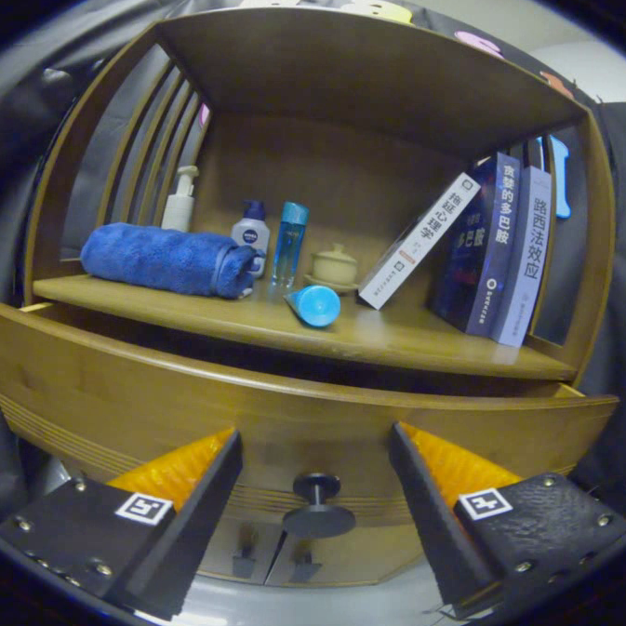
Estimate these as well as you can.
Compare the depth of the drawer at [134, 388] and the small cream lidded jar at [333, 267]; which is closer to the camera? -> The drawer.
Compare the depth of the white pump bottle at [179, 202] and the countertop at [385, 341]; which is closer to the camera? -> The countertop.
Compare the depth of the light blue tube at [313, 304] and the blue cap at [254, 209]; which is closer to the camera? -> The light blue tube.
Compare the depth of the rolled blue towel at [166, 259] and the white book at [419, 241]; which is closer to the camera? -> The rolled blue towel.
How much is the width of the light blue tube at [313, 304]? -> 3.4 centimeters.
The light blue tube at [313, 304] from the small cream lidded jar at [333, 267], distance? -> 22.0 centimeters.
